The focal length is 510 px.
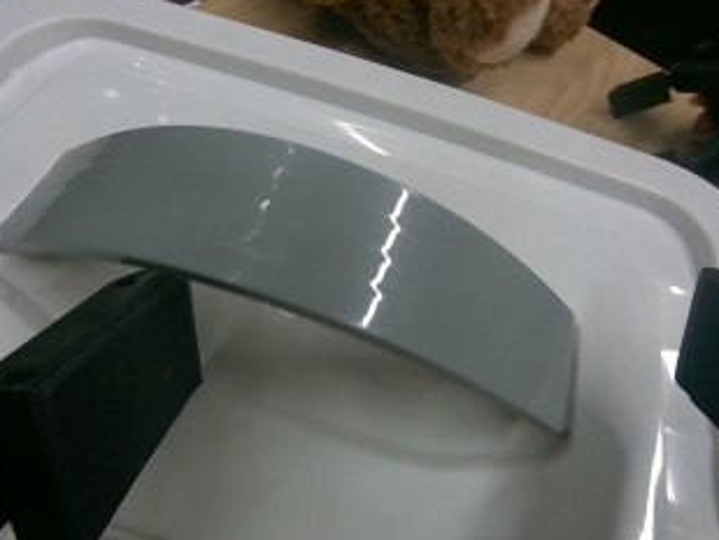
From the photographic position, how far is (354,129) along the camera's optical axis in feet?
0.581

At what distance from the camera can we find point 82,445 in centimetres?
6.4

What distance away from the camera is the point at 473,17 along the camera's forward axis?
0.818 ft

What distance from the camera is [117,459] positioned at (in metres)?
0.070

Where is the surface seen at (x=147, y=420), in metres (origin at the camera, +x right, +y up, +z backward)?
(-0.031, -0.022, -0.076)

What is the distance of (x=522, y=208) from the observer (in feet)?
0.549

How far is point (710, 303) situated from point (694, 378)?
0.014m

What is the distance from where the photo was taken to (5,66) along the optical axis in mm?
170

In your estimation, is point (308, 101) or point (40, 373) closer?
point (40, 373)

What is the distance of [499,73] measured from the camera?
384mm

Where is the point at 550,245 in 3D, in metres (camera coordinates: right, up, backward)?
(0.062, 0.008, -0.161)

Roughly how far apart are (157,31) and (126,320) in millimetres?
148

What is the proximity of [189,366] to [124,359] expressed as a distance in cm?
1.7

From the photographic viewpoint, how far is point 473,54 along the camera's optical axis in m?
0.268

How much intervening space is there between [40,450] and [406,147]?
14.2cm

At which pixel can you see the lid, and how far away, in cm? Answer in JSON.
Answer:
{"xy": [480, 164], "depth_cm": 17.5}

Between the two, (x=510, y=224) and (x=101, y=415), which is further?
(x=510, y=224)

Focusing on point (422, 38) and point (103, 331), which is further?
point (422, 38)

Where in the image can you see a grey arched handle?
(294,243)
